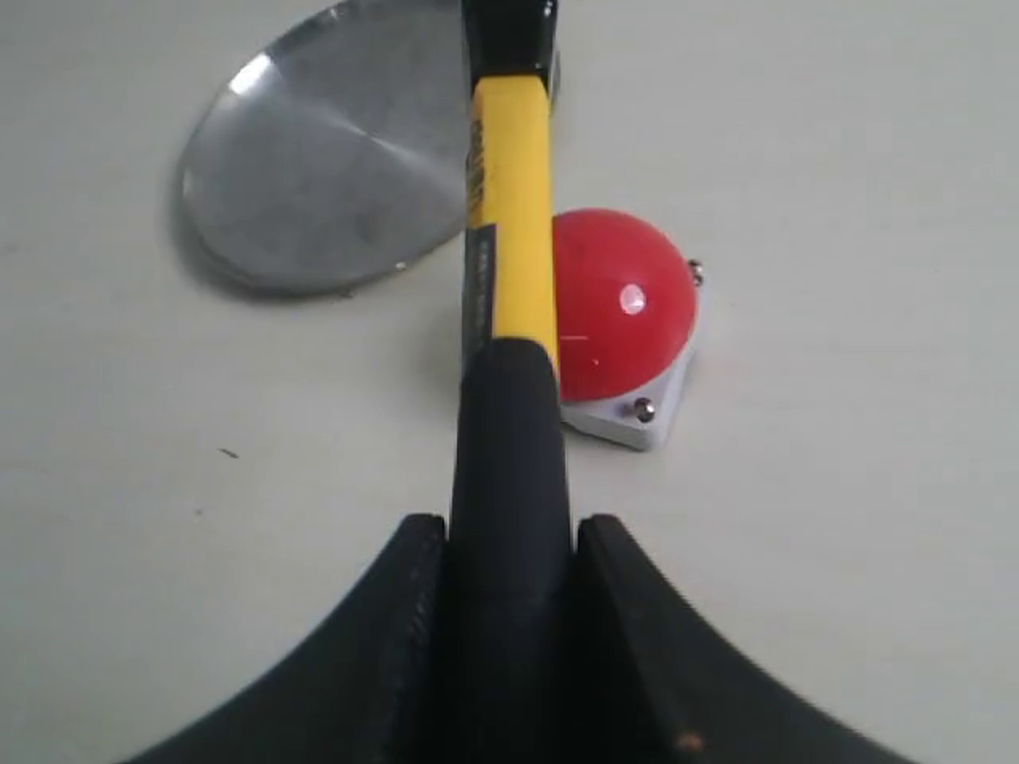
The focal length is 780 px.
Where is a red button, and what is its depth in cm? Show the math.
Location: (624, 282)
Endpoints: (622, 213), (631, 390)
Size in the image = √((631 − 622)² + (390 − 213)²) = 177 px
True size ≈ 7.6 cm
Depth = focal length × true size ÷ size in the image = 780 × 7.6 ÷ 177 = 33.5 cm
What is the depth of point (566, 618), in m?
0.09
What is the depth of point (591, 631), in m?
0.08
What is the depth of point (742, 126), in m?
0.43
